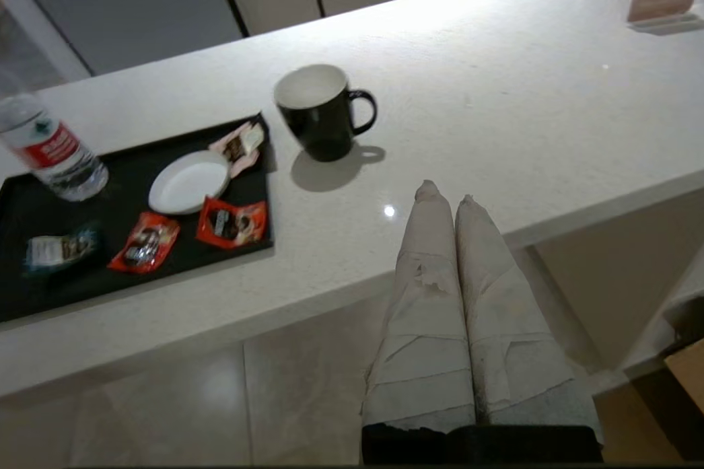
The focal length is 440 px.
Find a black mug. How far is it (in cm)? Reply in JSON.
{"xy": [322, 111], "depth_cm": 48.3}
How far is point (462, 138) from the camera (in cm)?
56.7
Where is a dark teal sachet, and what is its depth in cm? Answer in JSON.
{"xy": [53, 249], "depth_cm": 48.5}
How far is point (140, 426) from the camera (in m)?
1.21
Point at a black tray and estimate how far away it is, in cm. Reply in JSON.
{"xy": [24, 208], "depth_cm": 55.2}
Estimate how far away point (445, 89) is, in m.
0.63
